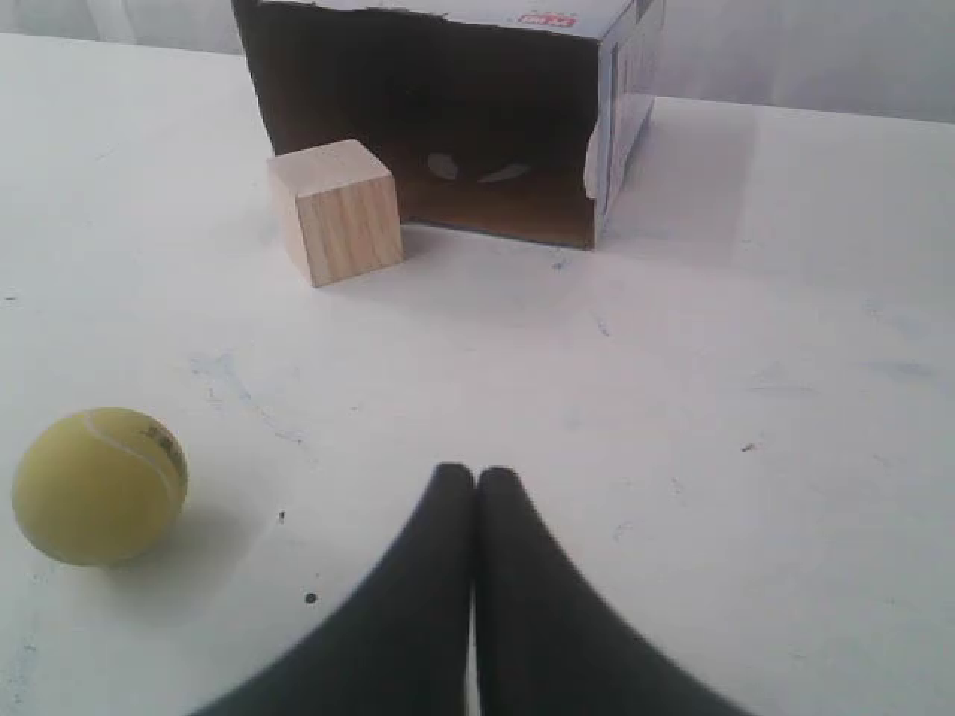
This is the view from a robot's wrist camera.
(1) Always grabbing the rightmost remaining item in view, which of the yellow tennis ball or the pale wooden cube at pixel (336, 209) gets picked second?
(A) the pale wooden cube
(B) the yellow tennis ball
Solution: B
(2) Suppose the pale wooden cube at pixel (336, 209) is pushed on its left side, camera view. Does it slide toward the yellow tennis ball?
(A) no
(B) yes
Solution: A
